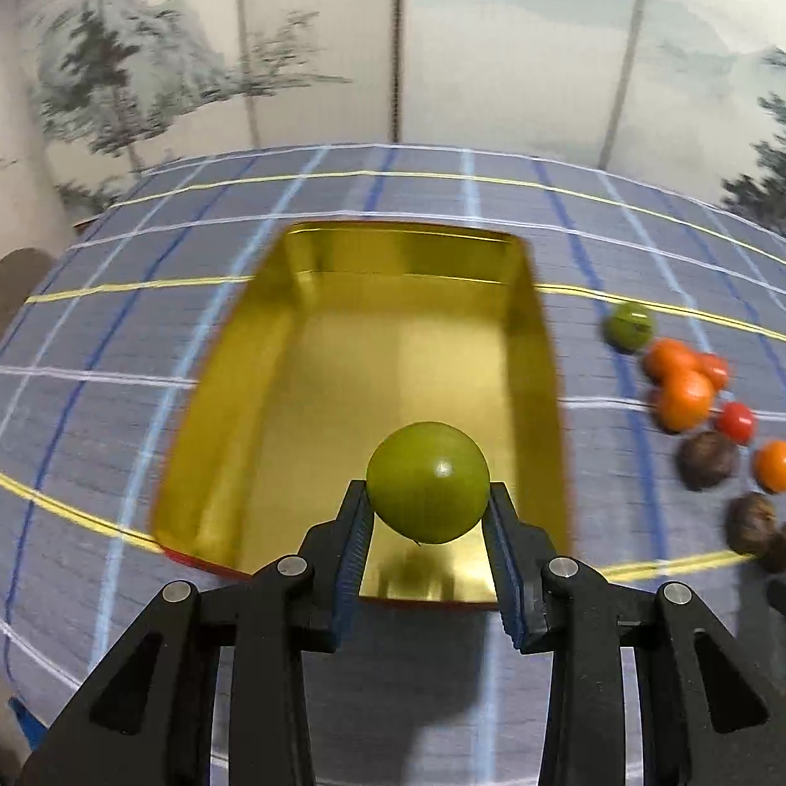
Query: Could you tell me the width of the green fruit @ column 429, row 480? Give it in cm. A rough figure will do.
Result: 3 centimeters.
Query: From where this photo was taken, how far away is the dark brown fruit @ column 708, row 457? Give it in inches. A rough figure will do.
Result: 7 inches.
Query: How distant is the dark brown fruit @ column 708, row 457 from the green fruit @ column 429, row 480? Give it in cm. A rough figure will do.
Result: 19 centimeters.
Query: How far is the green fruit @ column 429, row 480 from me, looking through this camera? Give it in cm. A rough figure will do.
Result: 10 centimeters.
